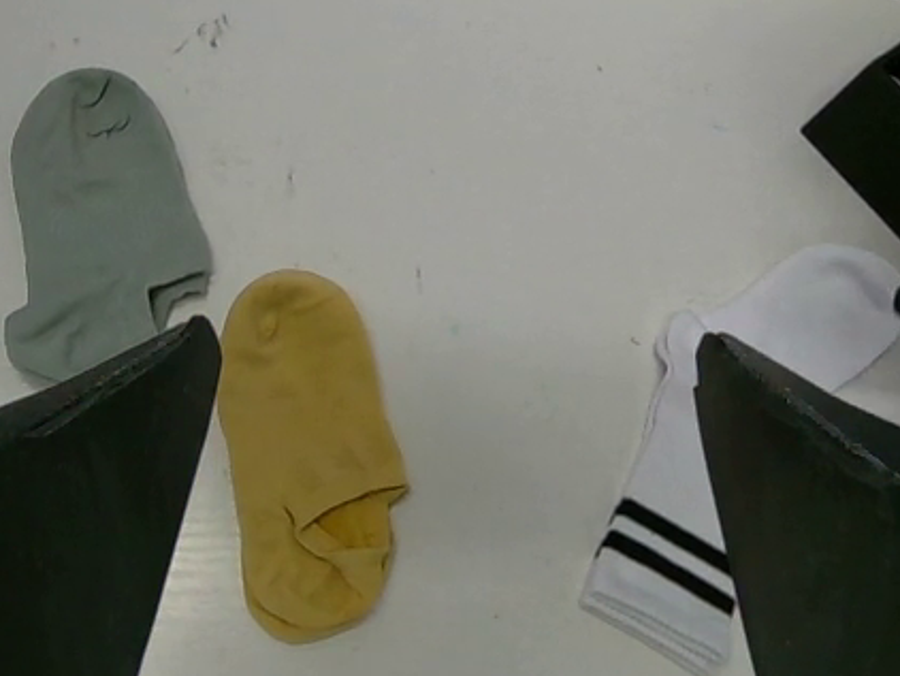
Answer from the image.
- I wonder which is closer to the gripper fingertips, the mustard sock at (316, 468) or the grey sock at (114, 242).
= mustard sock
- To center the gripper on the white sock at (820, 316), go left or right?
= right
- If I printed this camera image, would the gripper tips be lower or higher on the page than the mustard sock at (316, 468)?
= higher
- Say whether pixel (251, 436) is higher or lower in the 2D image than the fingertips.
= lower
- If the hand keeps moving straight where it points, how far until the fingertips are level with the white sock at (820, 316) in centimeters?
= 21.8
